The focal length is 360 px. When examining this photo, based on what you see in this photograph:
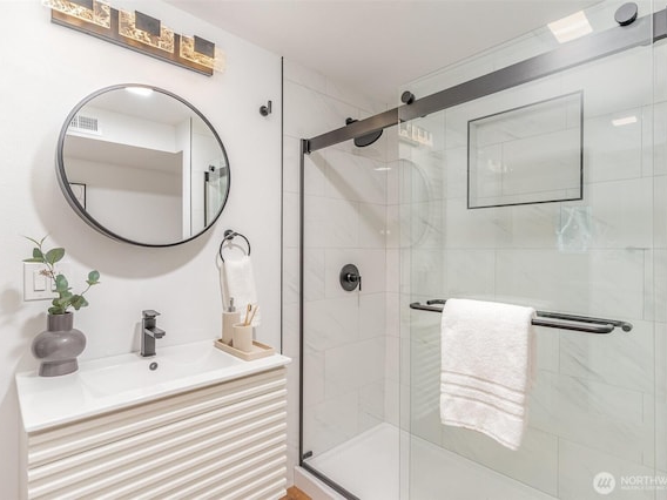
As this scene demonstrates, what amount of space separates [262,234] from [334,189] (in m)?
0.56

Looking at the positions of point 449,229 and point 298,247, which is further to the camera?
point 298,247

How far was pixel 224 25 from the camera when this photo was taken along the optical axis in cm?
160

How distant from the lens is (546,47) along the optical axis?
135 cm

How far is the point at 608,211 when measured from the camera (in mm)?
1131

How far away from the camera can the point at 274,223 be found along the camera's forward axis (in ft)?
5.98

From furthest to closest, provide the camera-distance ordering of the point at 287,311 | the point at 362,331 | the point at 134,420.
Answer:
the point at 362,331, the point at 287,311, the point at 134,420

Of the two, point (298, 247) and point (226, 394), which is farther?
point (298, 247)

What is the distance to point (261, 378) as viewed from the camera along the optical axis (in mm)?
1235

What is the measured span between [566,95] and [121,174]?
62.4 inches

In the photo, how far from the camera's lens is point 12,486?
112cm

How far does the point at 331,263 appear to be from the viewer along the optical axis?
2.11 meters

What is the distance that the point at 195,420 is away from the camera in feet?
3.51

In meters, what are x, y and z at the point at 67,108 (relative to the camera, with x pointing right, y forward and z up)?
(-0.93, 1.23, 0.49)

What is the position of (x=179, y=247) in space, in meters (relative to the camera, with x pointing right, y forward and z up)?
(-0.65, 1.48, 0.01)

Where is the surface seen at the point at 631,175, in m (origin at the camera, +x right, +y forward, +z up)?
(0.88, 1.08, 0.22)

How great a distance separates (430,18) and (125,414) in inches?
73.0

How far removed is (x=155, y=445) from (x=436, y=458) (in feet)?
3.73

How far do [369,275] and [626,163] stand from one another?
4.74ft

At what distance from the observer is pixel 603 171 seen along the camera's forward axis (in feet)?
3.78

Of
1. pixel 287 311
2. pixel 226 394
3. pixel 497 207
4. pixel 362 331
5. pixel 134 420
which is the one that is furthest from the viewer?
pixel 362 331

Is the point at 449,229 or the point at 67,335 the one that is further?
the point at 449,229

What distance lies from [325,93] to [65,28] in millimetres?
1241
